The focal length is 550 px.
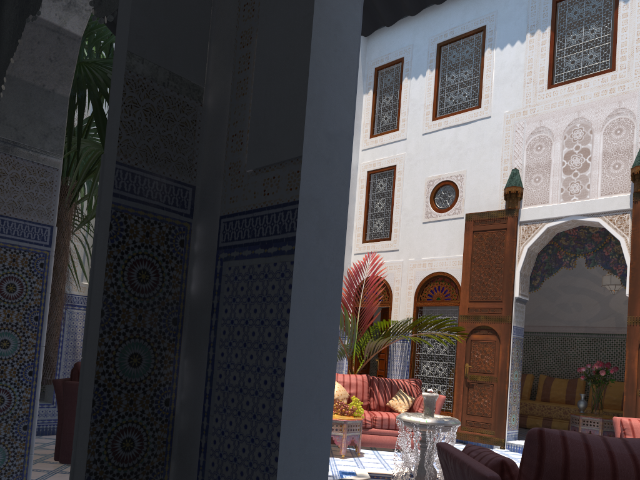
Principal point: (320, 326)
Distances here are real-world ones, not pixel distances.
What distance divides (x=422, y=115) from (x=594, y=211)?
2.52 m

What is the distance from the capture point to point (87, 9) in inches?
89.2

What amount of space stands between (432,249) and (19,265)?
4.98 m

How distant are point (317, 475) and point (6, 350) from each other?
5.56ft

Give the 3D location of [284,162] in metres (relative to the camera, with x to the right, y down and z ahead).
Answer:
(-0.09, -0.40, 1.35)

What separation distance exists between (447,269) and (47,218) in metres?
4.76

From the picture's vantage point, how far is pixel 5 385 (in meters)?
2.24

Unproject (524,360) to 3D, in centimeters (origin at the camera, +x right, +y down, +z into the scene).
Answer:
(296, 50, 794)

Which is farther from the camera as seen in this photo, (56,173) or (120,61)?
(56,173)

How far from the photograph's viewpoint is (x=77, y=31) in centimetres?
230

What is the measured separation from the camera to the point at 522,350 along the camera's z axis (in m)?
5.88

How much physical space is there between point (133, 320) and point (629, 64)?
559 cm

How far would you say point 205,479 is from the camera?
1454mm

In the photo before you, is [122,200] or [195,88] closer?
[122,200]

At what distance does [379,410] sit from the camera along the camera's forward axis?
5.54 metres

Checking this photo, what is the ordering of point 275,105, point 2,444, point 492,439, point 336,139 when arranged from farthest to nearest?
1. point 492,439
2. point 2,444
3. point 275,105
4. point 336,139

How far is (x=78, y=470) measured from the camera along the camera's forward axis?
134 centimetres

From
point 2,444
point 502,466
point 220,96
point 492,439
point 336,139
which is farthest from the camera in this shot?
point 492,439

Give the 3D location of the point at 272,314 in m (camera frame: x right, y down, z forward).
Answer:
(-0.11, -0.03, 1.33)

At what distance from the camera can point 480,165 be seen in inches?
242

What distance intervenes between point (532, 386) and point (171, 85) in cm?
732

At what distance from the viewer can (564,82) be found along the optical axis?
557 cm

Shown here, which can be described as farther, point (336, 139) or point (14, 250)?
point (14, 250)
